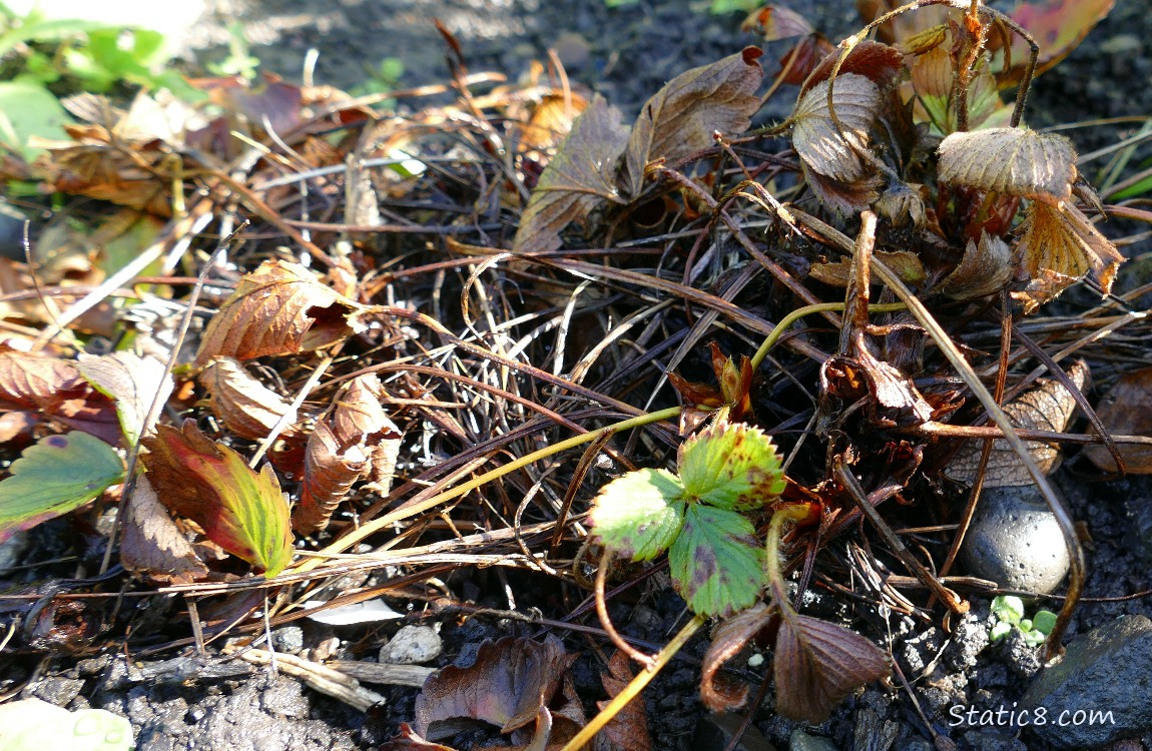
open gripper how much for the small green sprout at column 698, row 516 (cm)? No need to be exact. Somewhere near 4 centimetres.
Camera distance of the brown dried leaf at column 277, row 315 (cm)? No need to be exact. Somewhere near 25 centimetres.
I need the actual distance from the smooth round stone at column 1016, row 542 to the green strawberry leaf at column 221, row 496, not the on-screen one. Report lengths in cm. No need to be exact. Around 20 centimetres, point to point.
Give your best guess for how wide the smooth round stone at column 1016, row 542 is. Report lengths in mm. My estimate is 26 millimetres.
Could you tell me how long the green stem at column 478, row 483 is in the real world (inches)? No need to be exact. 4 inches end to end.
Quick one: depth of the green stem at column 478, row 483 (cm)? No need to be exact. Approximately 24 centimetres.
